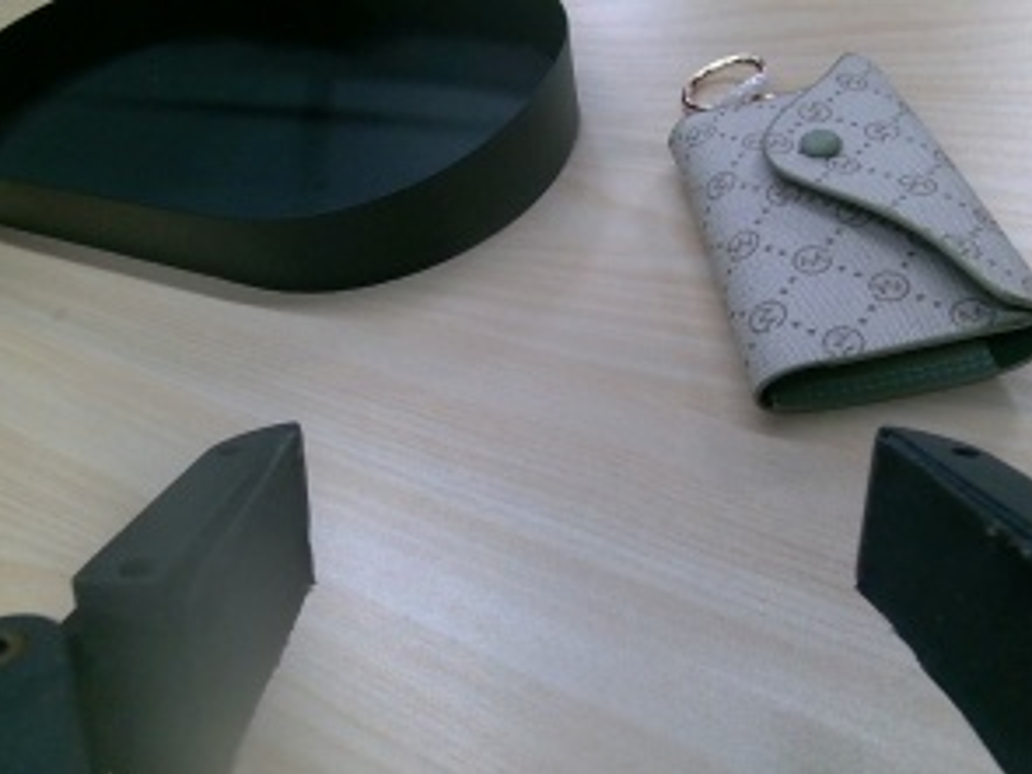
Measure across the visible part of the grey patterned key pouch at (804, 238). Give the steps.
Physical size ≈ 6.1 cm
Endpoints: (716, 269), (967, 182)
Size in the image = sqrt((967 - 716)^2 + (269 - 182)^2) = 266 px
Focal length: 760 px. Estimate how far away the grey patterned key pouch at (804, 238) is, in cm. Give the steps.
Depth = focal length * physical size / size in the image = 760 * 6.1 / 266 = 17.4 cm
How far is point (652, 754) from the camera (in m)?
0.142
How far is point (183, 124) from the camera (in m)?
0.324
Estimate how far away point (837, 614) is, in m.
0.150
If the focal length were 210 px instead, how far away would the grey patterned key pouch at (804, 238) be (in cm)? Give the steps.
Depth = focal length * physical size / size in the image = 210 * 6.1 / 266 = 4.8 cm
